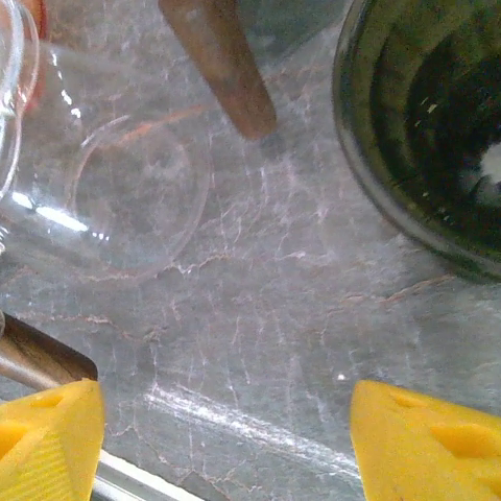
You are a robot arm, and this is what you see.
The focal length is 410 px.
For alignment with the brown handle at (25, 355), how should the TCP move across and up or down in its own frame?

77 millimeters to the left, 32 millimeters down.

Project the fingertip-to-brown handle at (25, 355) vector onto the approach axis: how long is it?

~52 millimeters.

